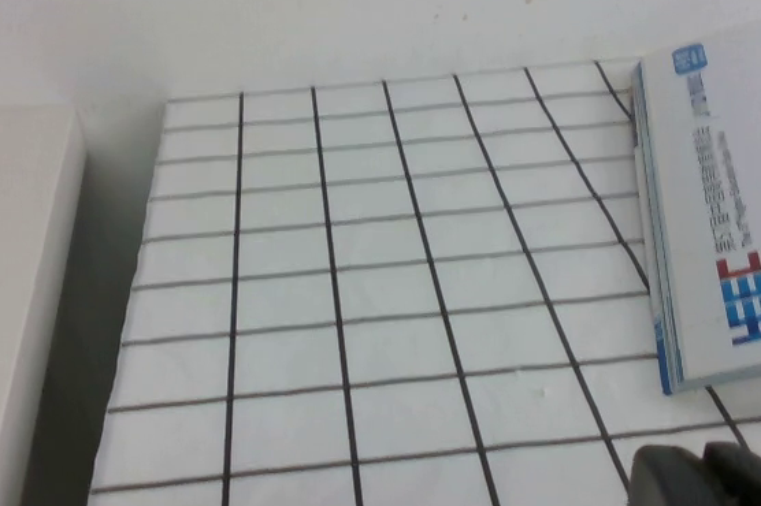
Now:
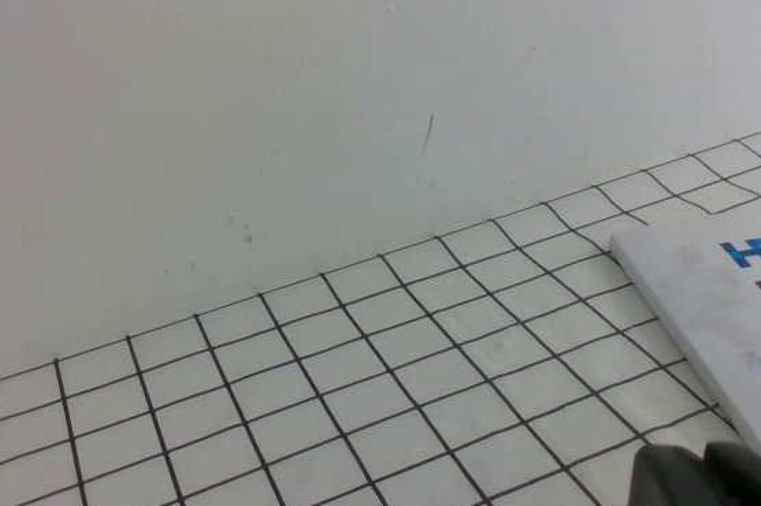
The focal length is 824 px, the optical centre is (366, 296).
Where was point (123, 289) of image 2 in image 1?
[399, 31]
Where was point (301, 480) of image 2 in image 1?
[545, 232]
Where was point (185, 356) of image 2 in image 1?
[442, 113]
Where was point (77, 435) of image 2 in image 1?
[328, 154]
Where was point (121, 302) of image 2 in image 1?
[392, 46]
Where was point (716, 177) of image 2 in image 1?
out of view
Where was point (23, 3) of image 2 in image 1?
out of view
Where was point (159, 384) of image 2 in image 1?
[413, 130]
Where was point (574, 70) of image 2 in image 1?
out of view
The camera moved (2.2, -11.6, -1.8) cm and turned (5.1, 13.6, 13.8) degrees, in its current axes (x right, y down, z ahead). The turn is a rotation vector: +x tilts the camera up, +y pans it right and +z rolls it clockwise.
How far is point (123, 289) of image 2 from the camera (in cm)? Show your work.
In image 1: (399, 31)
Lens distortion: small
Corrected for the turn = (399, 31) rotated by (-5.1, -13.6, -13.8) degrees = (148, 127)
Shift in y = 127 - 289 = -162 px
Pixels from centre = 127 - 296 = -169 px
Depth = (focal length * move down - pixels from centre * move ahead) / shift = (824 * (-11.6) - (-169) * (-1.8)) / (-162) = (-9558.4 - 304.2) / (-162) = -9862.6 / (-162) = 60.9 cm
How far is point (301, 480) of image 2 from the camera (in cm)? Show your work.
In image 1: (545, 232)
Lens distortion: small
Corrected for the turn = (545, 232) rotated by (-5.1, -13.6, -13.8) degrees = (337, 289)
Shift in y = 289 - 480 = -191 px
Pixels from centre = 289 - 296 = -7 px
Depth = (focal length * move down - pixels from centre * move ahead) / shift = (824 * (-11.6) - (-7) * (-1.8)) / (-191) = (-9558.4 - 12.6) / (-191) = -9571 / (-191) = 50.1 cm
